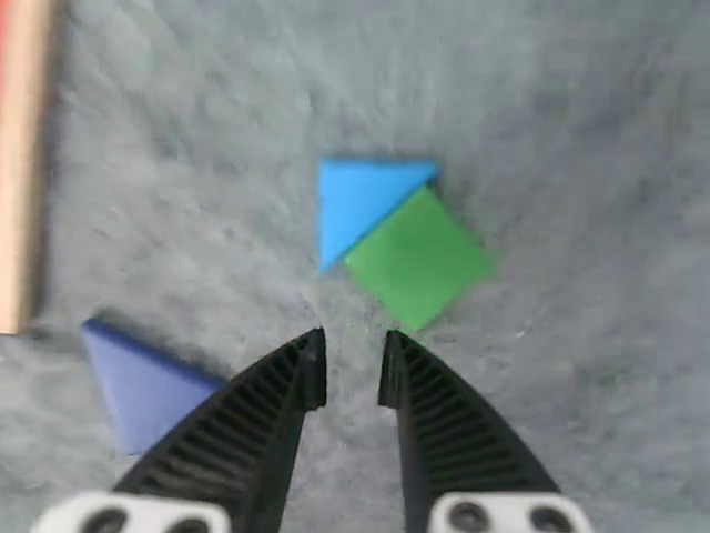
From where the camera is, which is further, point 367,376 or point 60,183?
point 367,376

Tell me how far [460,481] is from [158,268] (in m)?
0.118

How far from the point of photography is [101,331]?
0.531 feet

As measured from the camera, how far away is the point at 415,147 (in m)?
0.154

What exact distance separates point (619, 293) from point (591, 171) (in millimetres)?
43

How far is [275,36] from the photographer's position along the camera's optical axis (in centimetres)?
14.5

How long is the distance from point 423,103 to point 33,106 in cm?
11.1

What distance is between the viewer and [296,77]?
148 mm

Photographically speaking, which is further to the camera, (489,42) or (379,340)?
(379,340)

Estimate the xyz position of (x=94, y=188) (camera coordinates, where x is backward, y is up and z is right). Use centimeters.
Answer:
(-15.5, 2.2, -7.8)

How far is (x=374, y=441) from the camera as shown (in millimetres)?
184

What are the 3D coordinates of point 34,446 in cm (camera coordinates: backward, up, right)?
(-17.9, -6.6, -11.1)

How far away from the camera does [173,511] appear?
71mm

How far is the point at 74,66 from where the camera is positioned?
145 mm

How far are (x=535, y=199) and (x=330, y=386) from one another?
93 mm

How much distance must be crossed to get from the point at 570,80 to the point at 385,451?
0.138 m

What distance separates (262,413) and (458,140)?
0.329 feet

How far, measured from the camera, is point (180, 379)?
0.166 metres

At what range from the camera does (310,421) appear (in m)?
0.180

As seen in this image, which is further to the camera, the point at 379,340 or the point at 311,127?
the point at 379,340

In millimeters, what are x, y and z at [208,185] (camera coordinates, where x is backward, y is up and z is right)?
(-156, 23, -44)
